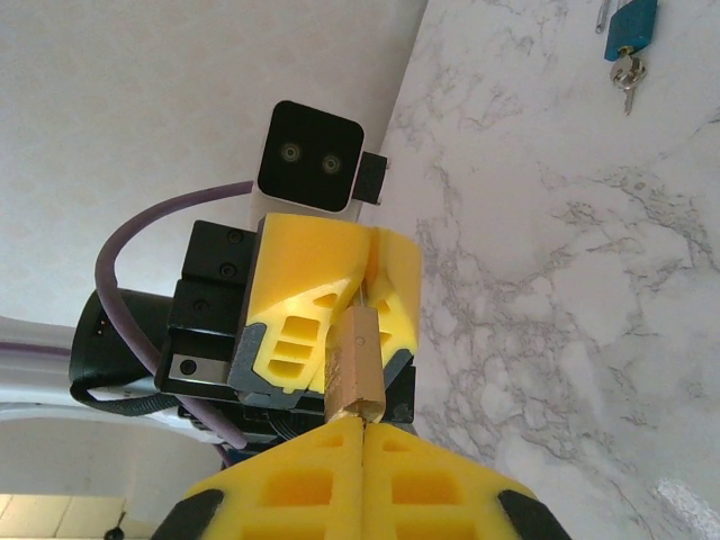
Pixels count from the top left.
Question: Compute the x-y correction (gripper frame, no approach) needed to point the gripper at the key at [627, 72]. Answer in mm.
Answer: You'd move 142 mm right and 72 mm up.

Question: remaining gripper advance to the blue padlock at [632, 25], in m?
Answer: Roughly 0.199 m.

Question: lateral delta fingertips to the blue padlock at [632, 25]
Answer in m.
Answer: About 0.142 m right.

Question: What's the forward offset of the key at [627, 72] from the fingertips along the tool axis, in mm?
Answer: Around 192 mm forward.

